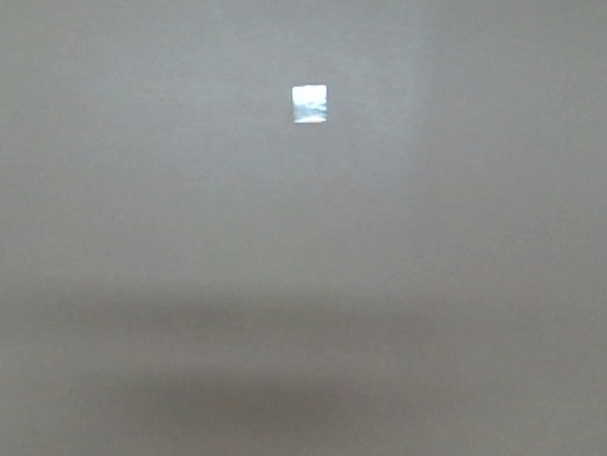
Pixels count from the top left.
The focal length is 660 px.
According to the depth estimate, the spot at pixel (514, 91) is 559 mm from the camera.
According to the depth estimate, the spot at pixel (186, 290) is 559 mm from the camera.
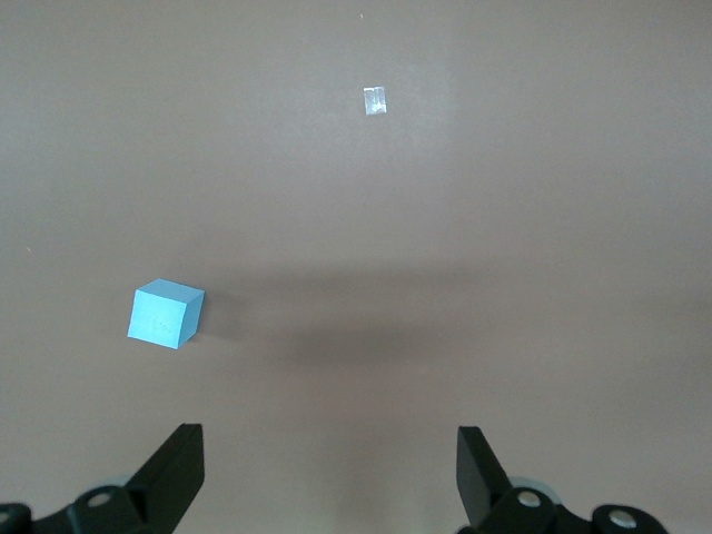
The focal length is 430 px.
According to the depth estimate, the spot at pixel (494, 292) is 557 mm from the camera.
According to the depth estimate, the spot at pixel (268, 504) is 629 mm from the camera.
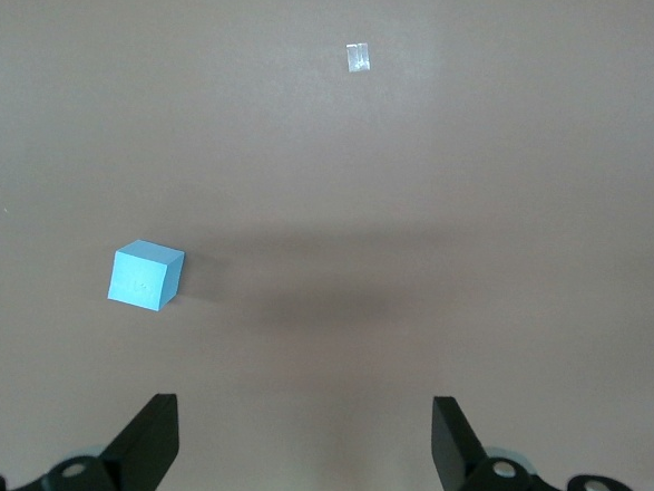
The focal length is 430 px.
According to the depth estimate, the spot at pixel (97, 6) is 489 mm from the camera.
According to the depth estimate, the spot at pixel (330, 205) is 539 mm from the camera.
